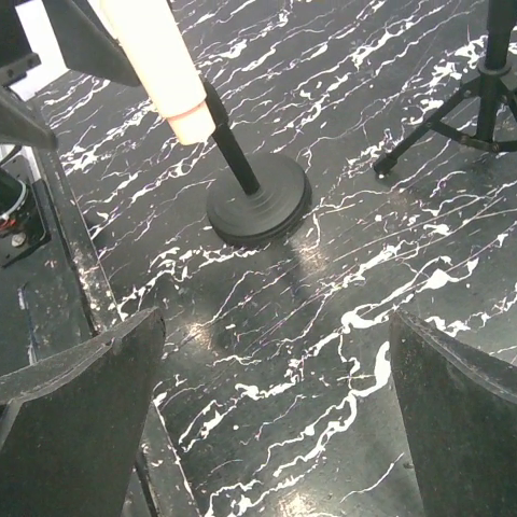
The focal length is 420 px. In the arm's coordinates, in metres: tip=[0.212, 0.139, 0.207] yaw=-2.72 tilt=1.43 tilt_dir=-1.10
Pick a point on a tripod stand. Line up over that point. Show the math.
Tripod stand: at (497, 85)
Spot straight below the gripper: (353, 426)
Gap right in the picture ≈ 0.137 m
Gap up in the picture ≈ 0.211 m
Picture right, in the arm's axes = (cos(yaw), sin(yaw)) = (cos(-2.72), sin(-2.72)) = (-0.912, -0.409)
Picture up, in the arm's axes = (-sin(yaw), cos(yaw)) = (0.409, -0.912)
Move = gap right * picture right + gap up * picture up = 0.137 * (-0.912, -0.409) + 0.211 * (0.409, -0.912) = (-0.039, -0.248) m
Goal = tip + move = (0.212, 0.139) + (-0.039, -0.248) = (0.173, -0.109) m
Distance to move = sqrt((-0.039)^2 + (-0.248)^2) = 0.251 m
Lined up already (within 0.02 m)? 0.251 >= 0.02, so no
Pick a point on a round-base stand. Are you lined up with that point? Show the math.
Round-base stand: at (254, 220)
Spot straight below the gripper: (353, 426)
Gap right in the picture ≈ -0.077 m
Gap up in the picture ≈ 0.191 m
Picture right, in the arm's axes = (cos(yaw), sin(yaw)) = (cos(-2.72), sin(-2.72)) = (-0.912, -0.409)
Picture up, in the arm's axes = (-sin(yaw), cos(yaw)) = (0.409, -0.912)
Move = gap right * picture right + gap up * picture up = -0.077 * (-0.912, -0.409) + 0.191 * (0.409, -0.912) = (0.148, -0.143) m
Goal = tip + move = (0.212, 0.139) + (0.148, -0.143) = (0.360, -0.004) m
Distance to move = sqrt(0.148^2 + (-0.143)^2) = 0.206 m
Lined up (within 0.02 m)? 0.206 >= 0.02, so no
